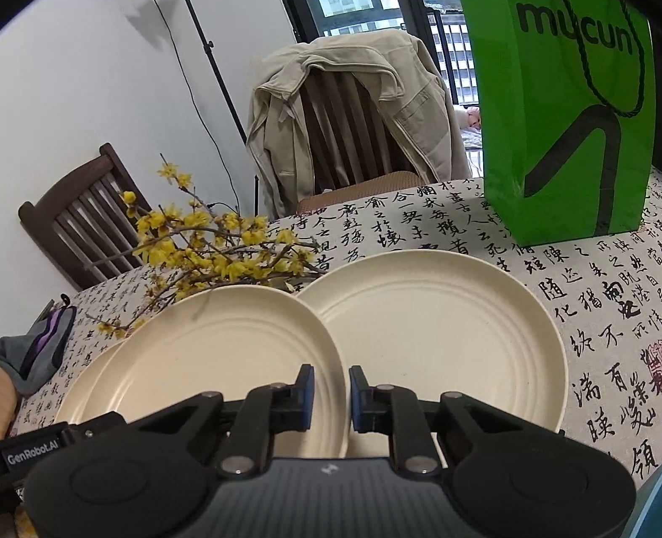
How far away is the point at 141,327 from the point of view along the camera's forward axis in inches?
8.06

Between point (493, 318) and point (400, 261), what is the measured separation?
0.09m

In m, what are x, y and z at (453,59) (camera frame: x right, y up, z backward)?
(1.338, 2.377, -2.723)

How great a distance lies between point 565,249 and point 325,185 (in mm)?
873

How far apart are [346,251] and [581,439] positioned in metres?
0.27

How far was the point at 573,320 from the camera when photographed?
18.3 cm

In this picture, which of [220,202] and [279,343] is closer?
[279,343]

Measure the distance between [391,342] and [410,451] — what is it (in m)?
0.17

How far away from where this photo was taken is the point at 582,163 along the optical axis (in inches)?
7.73

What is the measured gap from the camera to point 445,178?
0.98 metres

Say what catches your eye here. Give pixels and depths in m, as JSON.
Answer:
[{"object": "green paper bag", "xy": [566, 121], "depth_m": 0.178}, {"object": "beige jacket", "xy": [424, 110], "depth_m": 0.835}]

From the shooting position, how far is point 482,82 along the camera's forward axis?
0.23m

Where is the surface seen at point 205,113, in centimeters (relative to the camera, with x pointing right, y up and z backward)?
(-62.1, 78.9, -133.8)

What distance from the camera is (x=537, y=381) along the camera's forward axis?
157mm

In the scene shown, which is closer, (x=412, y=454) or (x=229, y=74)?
(x=412, y=454)

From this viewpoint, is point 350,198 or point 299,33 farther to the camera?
point 299,33

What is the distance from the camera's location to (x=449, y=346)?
0.20 metres

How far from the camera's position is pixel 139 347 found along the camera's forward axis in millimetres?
202
